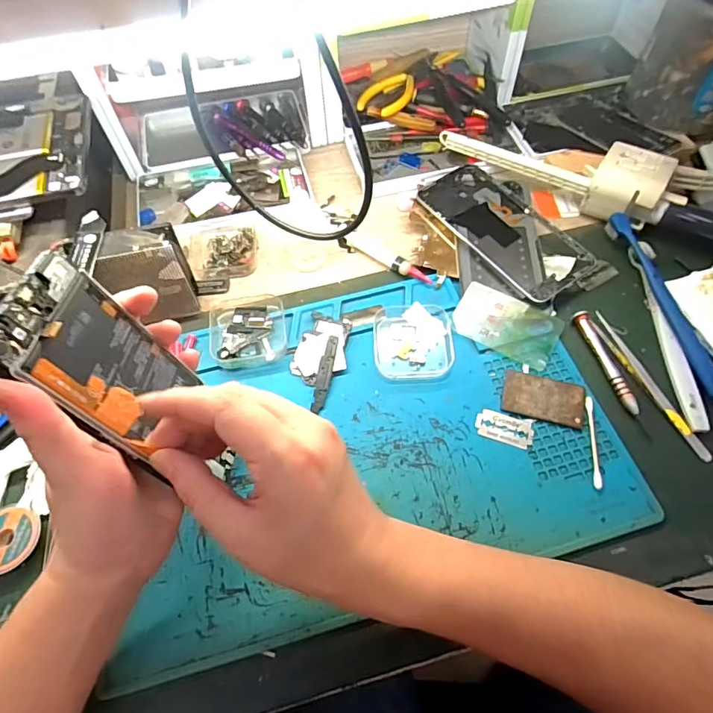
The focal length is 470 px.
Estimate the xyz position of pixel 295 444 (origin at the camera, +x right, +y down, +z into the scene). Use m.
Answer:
(-0.027, 0.040, 0.212)

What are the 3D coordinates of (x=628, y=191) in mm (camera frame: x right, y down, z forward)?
(245, -149, 427)

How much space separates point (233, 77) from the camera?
464mm

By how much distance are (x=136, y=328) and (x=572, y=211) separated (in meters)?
0.424

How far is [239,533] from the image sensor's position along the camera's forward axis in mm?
223

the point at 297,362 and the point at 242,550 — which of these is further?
the point at 297,362

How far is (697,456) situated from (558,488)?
4.23 inches

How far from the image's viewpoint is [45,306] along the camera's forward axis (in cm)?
22.2

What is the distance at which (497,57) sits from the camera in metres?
0.516

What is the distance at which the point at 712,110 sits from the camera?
0.484 m

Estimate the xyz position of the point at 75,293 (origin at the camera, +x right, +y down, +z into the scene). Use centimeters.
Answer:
(-14.2, -3.2, 23.9)

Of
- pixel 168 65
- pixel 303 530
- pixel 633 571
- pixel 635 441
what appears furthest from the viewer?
pixel 168 65

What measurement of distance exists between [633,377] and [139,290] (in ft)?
1.202

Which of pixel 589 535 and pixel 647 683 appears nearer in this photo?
pixel 647 683

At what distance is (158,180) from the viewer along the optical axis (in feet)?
1.693

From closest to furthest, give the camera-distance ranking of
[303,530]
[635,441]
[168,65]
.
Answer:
[303,530]
[635,441]
[168,65]

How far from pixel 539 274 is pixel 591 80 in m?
0.318

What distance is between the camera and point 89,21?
0.750 ft

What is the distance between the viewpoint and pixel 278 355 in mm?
395

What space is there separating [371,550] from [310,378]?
0.176m

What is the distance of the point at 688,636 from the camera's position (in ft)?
0.767

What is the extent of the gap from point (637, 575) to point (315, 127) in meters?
0.501

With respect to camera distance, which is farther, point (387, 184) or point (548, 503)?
point (387, 184)
